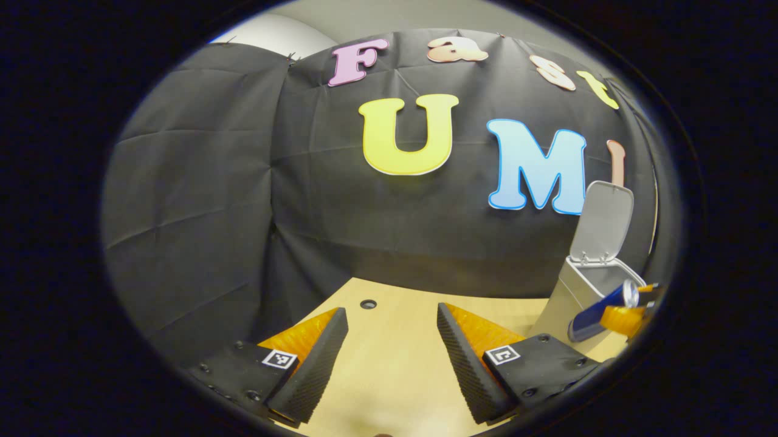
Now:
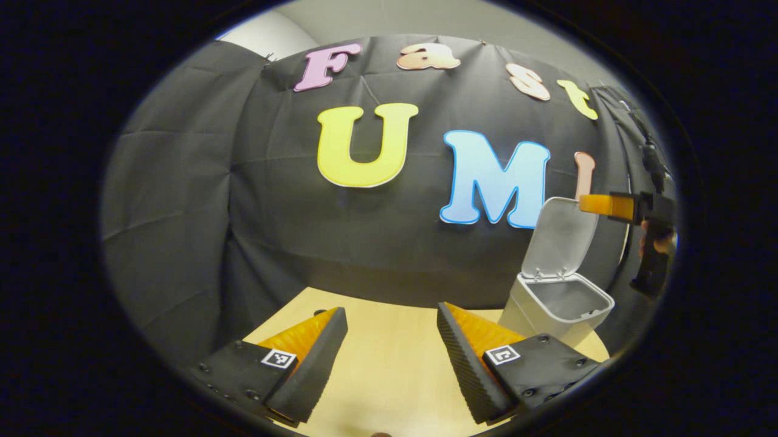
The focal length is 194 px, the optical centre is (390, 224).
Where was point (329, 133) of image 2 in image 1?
[372, 125]
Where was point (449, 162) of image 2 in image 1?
[493, 150]
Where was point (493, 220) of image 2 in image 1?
[539, 205]
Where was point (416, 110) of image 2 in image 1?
[456, 100]
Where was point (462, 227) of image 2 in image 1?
[509, 213]
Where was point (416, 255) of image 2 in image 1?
[466, 243]
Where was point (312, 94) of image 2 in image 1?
[348, 88]
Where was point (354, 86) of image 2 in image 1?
[389, 79]
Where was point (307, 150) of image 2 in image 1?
[351, 141]
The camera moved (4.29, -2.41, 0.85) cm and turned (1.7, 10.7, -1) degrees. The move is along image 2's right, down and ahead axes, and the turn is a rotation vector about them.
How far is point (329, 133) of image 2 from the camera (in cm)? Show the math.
Same point in image 1: (372, 125)
Lens distortion: too large to triangulate
Depth by eye ≈ 57.1 cm
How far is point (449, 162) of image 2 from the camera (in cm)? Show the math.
Same point in image 1: (493, 150)
Lens distortion: too large to triangulate
Depth by eye ≈ 53.9 cm
